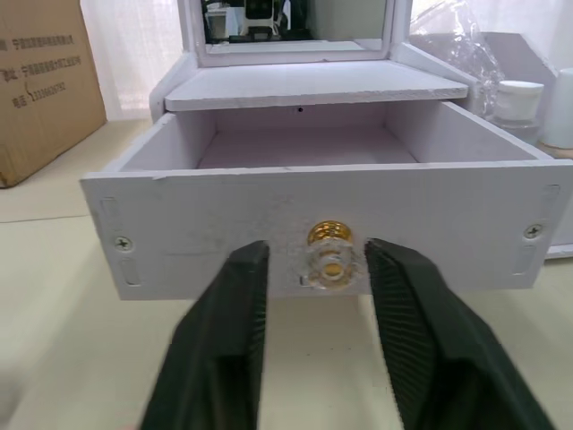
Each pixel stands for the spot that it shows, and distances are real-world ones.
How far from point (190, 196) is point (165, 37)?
66.7cm

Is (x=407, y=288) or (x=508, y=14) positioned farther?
(x=508, y=14)

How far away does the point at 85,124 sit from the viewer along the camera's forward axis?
0.560 meters

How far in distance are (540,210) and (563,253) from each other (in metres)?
0.161

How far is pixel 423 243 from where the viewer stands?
0.114 metres

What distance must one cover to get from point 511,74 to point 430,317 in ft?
1.021

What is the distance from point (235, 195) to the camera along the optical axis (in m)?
0.106

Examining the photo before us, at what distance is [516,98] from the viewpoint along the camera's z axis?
206mm

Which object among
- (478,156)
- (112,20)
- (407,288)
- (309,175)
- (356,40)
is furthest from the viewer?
(112,20)

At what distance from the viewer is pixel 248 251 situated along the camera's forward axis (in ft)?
0.293

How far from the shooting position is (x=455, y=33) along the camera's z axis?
0.317 meters

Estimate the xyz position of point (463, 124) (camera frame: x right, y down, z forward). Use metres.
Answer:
(0.078, -0.038, 0.153)

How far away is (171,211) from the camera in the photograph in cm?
11.0

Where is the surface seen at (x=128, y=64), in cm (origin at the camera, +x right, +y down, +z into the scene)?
(-29.9, -28.1, 67.2)

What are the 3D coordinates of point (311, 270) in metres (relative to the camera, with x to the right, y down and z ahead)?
(0.009, 0.019, 0.116)

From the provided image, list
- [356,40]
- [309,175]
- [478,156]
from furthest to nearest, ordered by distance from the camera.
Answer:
1. [356,40]
2. [478,156]
3. [309,175]

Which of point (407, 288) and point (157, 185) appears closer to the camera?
point (407, 288)

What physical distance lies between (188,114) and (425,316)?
0.549 feet

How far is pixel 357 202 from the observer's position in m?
0.106

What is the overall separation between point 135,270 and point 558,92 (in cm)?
24.9

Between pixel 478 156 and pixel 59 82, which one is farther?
pixel 59 82

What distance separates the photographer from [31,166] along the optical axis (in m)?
0.421

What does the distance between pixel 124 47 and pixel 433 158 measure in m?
0.671
